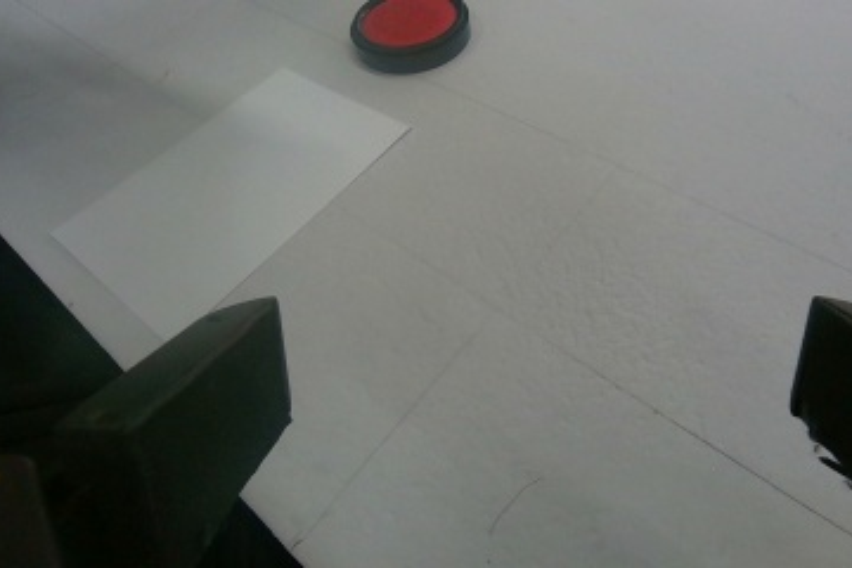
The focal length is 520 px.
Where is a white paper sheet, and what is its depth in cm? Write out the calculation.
Position in the image: (183, 230)
Edges: (110, 286), (360, 107)
Size in pixels = sqrt((360 - 110)**2 + (286 - 107)**2) = 307 px
Physical size ~ 14.5 cm
Depth = focal length * physical size / size in pixels = 520 * 14.5 / 307 = 24.6 cm
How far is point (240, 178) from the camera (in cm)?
25.4
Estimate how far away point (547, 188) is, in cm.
23.3
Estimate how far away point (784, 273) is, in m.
0.20
